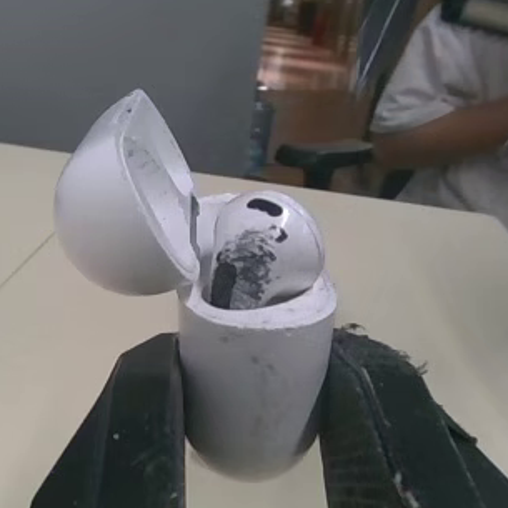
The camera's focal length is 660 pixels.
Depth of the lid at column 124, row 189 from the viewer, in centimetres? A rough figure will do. 7 cm
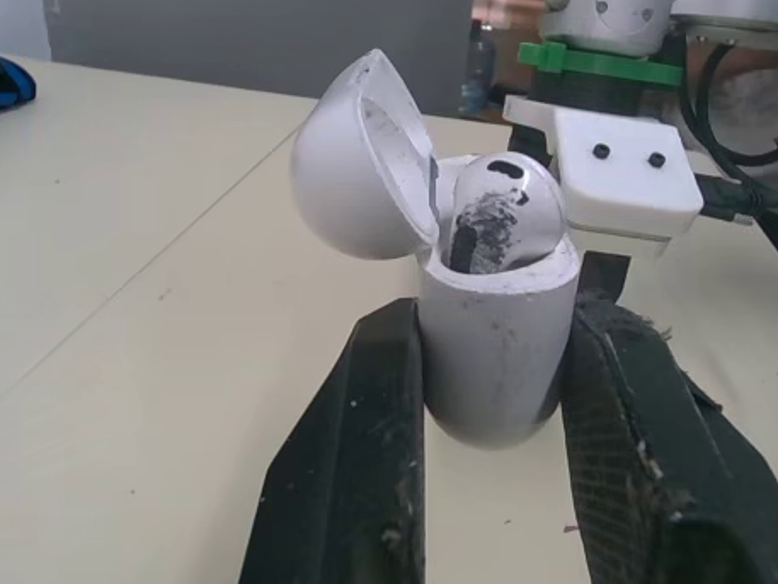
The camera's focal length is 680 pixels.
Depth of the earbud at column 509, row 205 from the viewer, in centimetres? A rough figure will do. 8 cm
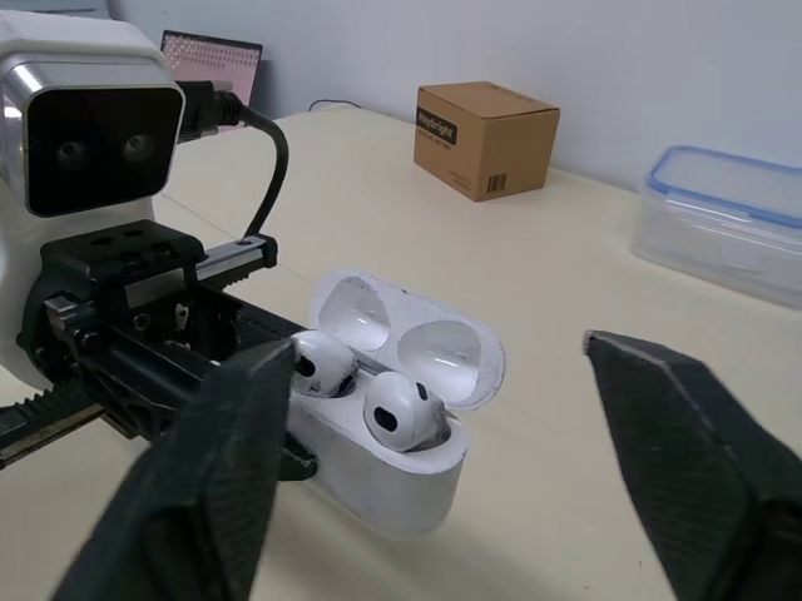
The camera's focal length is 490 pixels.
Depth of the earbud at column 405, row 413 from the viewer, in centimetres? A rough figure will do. 10 cm
